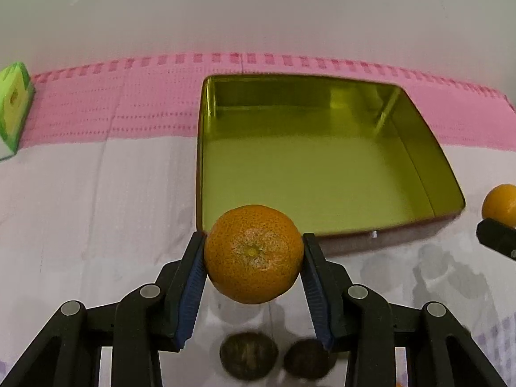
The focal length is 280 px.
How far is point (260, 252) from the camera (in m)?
0.098
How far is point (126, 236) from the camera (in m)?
0.213
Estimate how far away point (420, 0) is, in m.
0.307
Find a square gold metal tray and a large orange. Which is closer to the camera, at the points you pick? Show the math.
Square gold metal tray: pixel (345, 157), depth ≈ 28.4 cm
Large orange: pixel (254, 245), depth ≈ 9.9 cm
Depths: 9.9 < 28.4
Answer: large orange
